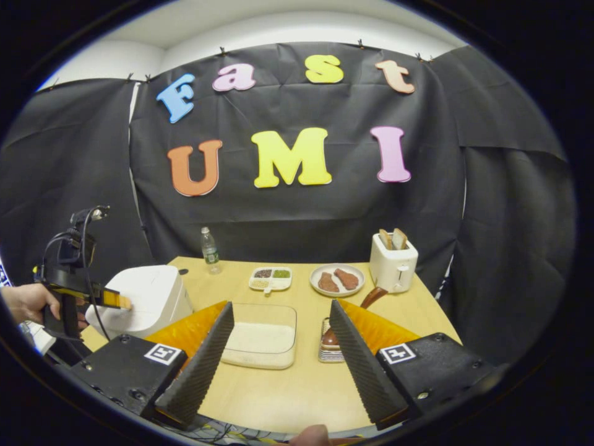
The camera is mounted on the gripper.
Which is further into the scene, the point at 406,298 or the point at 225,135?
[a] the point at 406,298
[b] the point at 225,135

b

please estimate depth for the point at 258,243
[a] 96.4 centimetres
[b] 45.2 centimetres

a

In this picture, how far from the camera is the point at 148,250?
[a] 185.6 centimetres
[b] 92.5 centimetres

b

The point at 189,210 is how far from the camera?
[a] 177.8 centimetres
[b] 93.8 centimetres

b

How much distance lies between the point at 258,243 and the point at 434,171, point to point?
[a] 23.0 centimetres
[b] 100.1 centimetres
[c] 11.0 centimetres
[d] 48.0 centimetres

b

